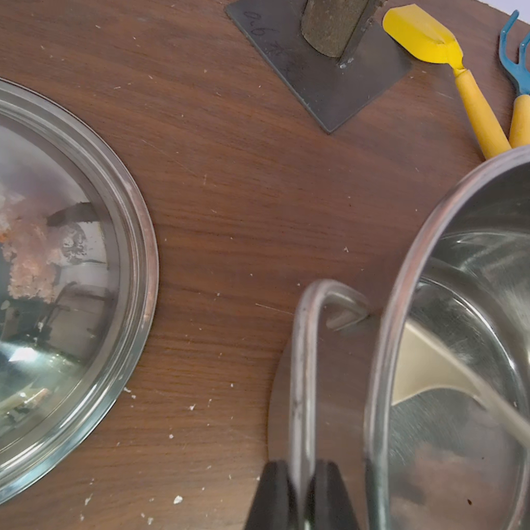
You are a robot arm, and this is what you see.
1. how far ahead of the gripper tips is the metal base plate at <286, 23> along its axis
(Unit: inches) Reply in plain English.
The gripper's remaining advance to be level with the metal base plate at <286, 23> is 14.6 in.
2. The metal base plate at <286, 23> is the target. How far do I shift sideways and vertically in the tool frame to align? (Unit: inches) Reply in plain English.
The in-plane displacement from the gripper axis to the metal base plate at <286, 23> amounts to 0.5 in left and 5.1 in up.
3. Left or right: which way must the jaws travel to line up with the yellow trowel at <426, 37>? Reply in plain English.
Aligning the TCP with the yellow trowel at <426, 37> requires a shift to the right.
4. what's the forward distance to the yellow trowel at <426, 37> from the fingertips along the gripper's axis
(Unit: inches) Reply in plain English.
The forward distance from the fingertips along the gripper's axis to the yellow trowel at <426, 37> is 15.5 in.
